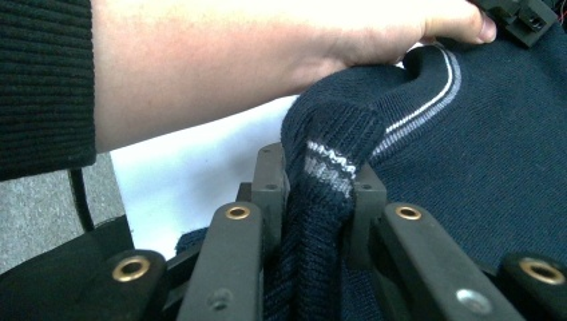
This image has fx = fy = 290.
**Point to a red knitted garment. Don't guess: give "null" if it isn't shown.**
null

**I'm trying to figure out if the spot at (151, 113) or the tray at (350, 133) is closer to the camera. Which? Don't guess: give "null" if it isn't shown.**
null

